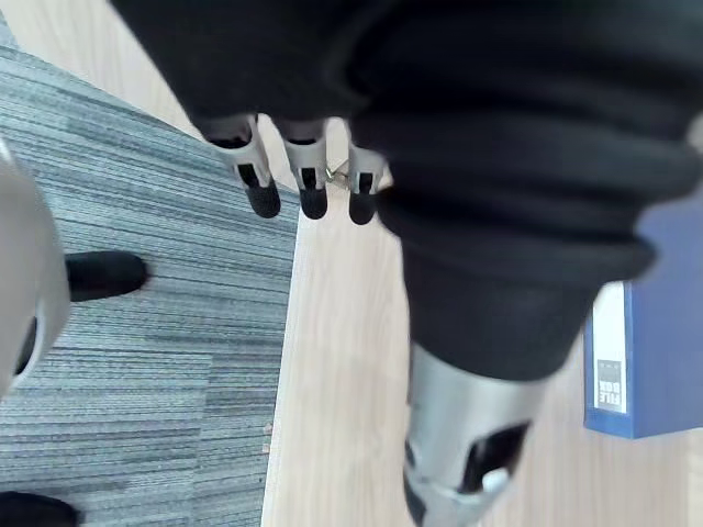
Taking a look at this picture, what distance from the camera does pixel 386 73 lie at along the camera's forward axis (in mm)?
49

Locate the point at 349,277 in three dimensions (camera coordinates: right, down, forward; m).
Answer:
(-0.019, 0.009, 0.591)

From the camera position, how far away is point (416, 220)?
0.063 metres

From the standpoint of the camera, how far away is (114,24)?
0.321m

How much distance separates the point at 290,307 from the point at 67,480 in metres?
0.377

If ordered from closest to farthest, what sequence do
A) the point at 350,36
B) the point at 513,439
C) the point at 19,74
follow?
the point at 350,36 → the point at 513,439 → the point at 19,74

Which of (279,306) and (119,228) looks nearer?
(119,228)

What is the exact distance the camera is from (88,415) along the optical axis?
45.6 centimetres

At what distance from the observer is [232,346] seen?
1.819 ft

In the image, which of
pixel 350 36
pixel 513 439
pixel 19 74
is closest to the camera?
pixel 350 36

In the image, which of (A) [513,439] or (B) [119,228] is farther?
(B) [119,228]

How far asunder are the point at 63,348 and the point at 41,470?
6.26 inches

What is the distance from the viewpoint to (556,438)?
25.2cm

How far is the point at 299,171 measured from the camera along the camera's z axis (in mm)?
152

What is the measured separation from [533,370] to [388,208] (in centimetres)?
4.1

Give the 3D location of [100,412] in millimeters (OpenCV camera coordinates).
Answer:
(-364, 196, 464)

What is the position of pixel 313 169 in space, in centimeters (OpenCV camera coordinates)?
(-2.1, -4.7, 15.0)

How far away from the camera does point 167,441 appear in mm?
499

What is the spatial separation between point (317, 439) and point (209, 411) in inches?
7.09

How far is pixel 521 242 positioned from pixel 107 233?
0.587 m

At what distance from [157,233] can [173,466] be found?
35.5 cm

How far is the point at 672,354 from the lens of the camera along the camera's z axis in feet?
0.892

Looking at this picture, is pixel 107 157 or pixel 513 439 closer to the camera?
pixel 513 439
